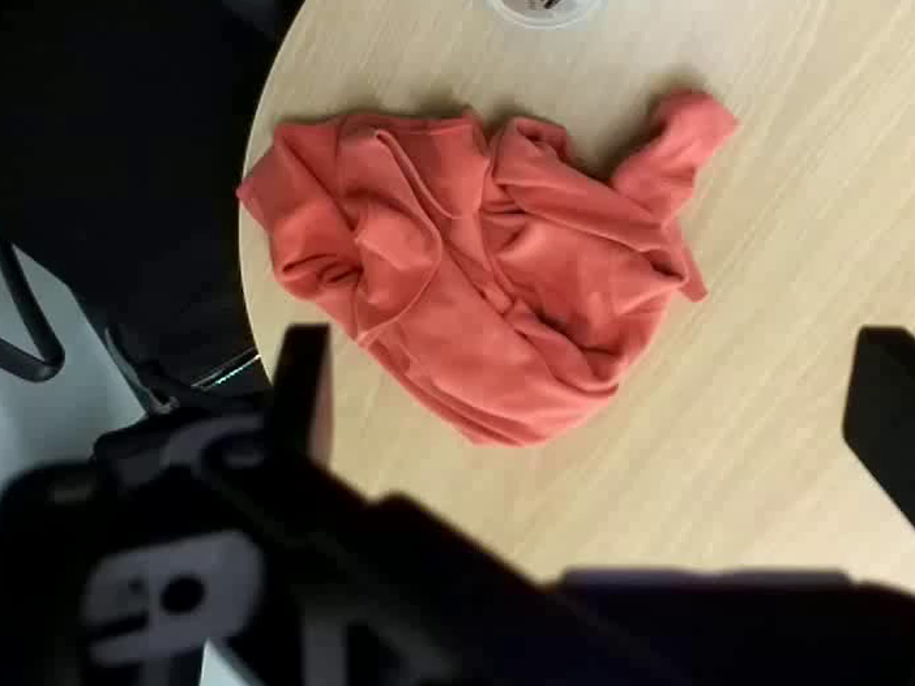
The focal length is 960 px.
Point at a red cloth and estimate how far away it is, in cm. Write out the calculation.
Location: (478, 264)
Endpoints: (286, 290), (694, 262)
Span in the image = √((694 − 286)² + (290 − 262)²) = 409 px
Physical span ≈ 34.6 cm
Distance = focal length × physical span / span in the image = 960 × 34.6 / 409 = 81.2 cm
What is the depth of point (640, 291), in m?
0.792
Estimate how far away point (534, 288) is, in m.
0.814
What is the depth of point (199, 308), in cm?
124.1
